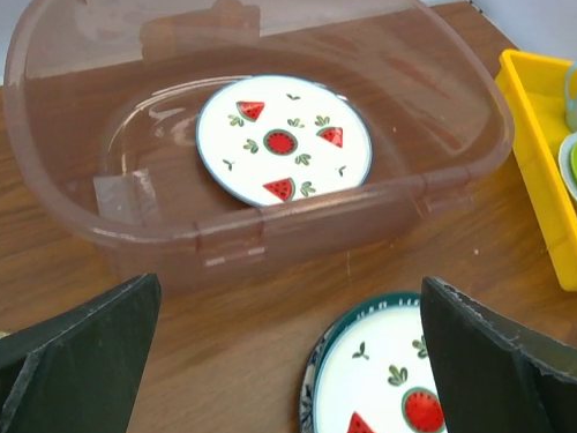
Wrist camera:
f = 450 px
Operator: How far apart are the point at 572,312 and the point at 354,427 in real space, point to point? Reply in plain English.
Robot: The point at 354,427 lies at a distance from the point at 572,312 of about 30.7 centimetres.
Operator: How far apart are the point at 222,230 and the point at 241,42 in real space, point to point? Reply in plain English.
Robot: The point at 241,42 lies at a distance from the point at 222,230 of about 34.6 centimetres.
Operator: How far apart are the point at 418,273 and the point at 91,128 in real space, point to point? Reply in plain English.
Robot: The point at 91,128 lies at a distance from the point at 418,273 of about 38.1 centimetres.
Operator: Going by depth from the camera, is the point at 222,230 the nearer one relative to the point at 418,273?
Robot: Yes.
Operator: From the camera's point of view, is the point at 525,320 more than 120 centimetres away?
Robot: No.
